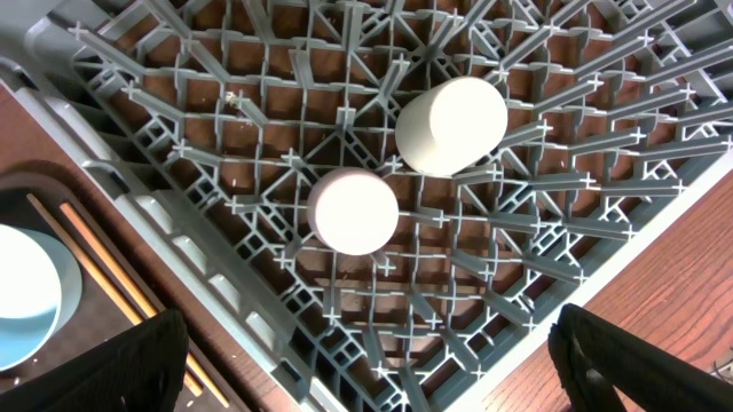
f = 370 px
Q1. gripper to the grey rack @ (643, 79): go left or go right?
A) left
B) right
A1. B

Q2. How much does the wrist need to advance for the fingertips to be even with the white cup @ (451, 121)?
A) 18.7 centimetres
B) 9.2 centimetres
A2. A

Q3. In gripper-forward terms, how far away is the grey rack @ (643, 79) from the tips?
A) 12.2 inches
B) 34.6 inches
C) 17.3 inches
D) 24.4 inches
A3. A

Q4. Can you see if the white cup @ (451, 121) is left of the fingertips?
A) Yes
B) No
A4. B

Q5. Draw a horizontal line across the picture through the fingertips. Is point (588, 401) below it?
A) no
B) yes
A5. B

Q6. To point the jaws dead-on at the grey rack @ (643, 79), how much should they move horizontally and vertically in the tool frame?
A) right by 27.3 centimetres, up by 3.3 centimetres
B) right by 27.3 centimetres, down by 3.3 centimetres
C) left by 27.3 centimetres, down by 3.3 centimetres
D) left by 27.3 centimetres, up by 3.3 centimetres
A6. A

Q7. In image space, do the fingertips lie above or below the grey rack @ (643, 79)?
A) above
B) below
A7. B

